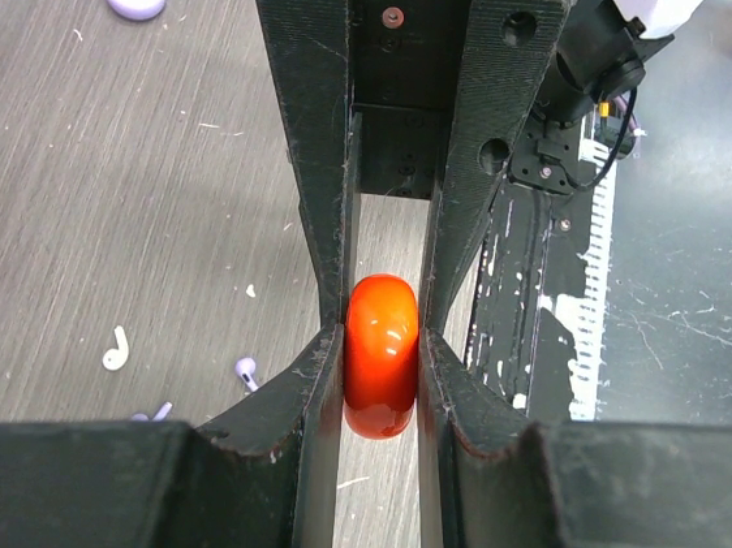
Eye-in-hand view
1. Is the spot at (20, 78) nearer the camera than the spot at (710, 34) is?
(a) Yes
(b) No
a
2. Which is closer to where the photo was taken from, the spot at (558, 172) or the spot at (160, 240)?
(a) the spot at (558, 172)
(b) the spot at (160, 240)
b
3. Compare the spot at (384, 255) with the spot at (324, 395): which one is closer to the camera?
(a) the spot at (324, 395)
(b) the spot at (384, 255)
a
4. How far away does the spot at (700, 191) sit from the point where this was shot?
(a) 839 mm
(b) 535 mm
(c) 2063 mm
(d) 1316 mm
b
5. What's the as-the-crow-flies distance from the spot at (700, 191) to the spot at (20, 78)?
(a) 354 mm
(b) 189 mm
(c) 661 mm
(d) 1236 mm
c
